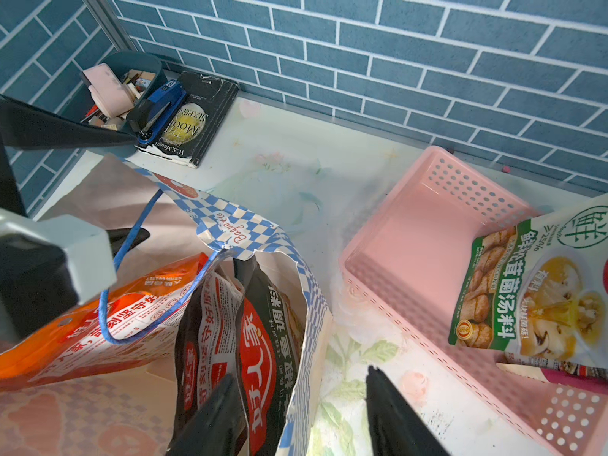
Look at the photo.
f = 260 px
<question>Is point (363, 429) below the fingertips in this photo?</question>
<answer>yes</answer>
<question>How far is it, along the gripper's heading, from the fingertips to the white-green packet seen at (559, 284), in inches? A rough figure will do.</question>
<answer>6 inches</answer>
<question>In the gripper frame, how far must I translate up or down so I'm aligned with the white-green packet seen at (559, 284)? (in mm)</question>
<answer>76 millimetres down</answer>
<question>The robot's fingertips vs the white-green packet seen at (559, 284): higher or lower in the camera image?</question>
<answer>lower</answer>
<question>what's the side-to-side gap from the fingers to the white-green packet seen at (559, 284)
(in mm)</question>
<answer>279 millimetres right</answer>
